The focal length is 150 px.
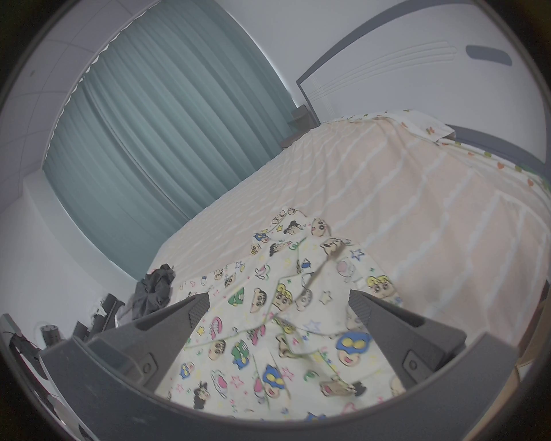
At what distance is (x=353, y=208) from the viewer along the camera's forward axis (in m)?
0.308

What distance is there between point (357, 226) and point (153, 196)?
190.7cm

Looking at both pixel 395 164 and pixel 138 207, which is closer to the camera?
pixel 395 164

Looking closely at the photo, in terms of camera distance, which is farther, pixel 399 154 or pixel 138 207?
pixel 138 207

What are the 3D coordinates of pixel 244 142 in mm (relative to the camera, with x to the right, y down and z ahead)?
(-320, -795, 1397)

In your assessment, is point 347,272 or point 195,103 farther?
point 195,103

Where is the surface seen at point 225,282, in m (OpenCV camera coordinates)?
(-0.136, 0.167, 0.374)

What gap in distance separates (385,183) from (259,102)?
1.510 metres

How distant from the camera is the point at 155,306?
1.434 feet

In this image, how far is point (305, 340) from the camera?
0.589ft

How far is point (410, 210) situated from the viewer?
21.2cm

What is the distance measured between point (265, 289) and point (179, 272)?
56.9 centimetres

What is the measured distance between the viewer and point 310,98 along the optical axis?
3.242 feet

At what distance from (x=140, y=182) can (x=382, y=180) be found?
79.23 inches

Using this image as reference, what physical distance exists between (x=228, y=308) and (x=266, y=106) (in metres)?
1.663

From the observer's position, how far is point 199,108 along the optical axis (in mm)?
1119

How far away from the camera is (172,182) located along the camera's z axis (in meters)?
1.383

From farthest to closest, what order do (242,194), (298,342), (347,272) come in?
(242,194) > (347,272) > (298,342)

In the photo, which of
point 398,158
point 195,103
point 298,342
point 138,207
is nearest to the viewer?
point 298,342

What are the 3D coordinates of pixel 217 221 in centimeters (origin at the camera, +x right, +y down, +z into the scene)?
(-33.3, 0.4, 82.1)

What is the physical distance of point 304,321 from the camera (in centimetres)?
20.8

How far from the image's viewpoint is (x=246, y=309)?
0.274 metres

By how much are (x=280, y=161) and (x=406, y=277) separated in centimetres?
94.6
